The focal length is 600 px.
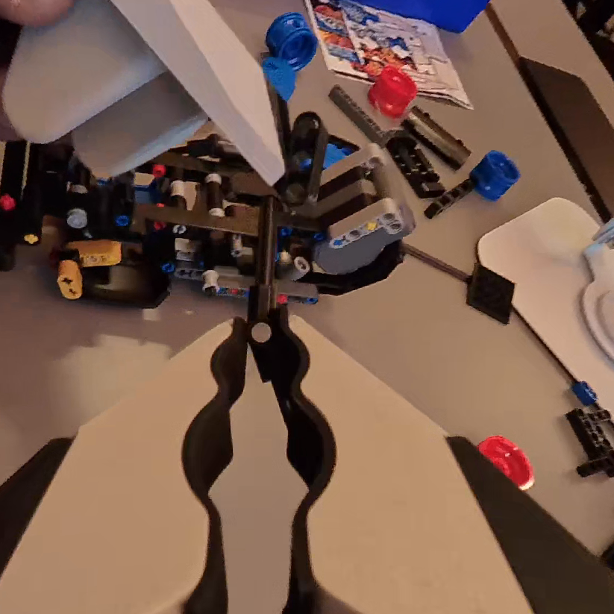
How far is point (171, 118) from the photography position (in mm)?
183

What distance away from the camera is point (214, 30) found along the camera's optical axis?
148 mm

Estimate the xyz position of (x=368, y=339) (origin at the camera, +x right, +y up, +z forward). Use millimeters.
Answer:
(32, -21, 334)

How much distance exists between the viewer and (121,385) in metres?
0.248

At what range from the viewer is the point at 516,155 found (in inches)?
21.24

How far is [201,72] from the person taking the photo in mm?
145

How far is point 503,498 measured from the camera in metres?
0.084

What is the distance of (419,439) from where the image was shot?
0.309ft

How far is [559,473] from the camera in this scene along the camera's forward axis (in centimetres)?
34.5

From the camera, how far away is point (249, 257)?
0.967ft
